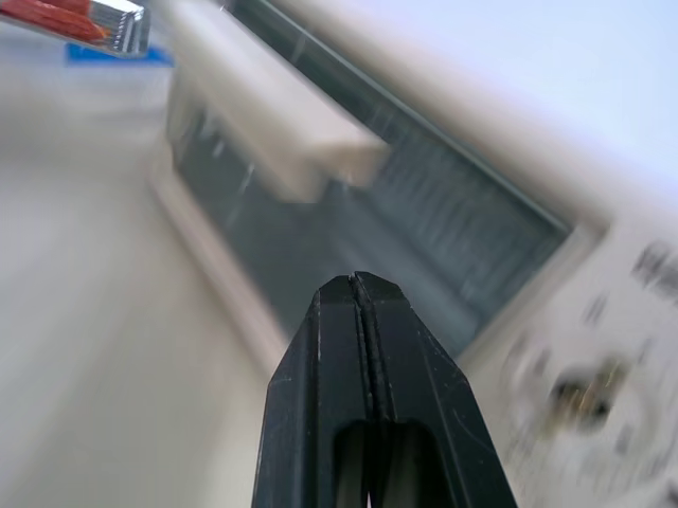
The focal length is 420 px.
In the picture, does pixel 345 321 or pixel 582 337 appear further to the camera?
pixel 582 337

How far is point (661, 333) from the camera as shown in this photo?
0.118 meters

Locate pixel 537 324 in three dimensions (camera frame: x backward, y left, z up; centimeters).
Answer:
(-14.5, -7.1, -2.5)

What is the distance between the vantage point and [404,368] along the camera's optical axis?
63 millimetres

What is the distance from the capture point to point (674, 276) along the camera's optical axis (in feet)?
0.384

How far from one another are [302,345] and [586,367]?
0.350 feet

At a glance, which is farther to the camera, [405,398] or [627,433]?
[627,433]

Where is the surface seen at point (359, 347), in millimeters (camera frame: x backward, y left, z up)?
(-67, -4, -15)

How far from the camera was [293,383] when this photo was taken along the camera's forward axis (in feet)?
0.211

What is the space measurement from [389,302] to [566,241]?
9.6 cm

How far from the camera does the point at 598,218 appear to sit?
0.133m

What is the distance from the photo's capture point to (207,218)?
0.295 metres

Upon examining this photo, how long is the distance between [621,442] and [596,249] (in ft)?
0.201

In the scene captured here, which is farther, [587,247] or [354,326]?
[587,247]

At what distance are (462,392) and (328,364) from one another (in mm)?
20

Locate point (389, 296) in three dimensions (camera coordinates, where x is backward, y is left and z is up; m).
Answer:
(-0.078, -0.010, -0.008)

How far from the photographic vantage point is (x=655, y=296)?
12.4 centimetres

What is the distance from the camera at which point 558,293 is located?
0.467 ft

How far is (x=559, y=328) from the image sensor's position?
14.0cm

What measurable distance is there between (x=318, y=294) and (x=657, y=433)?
0.381 feet

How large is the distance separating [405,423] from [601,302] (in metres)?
0.107
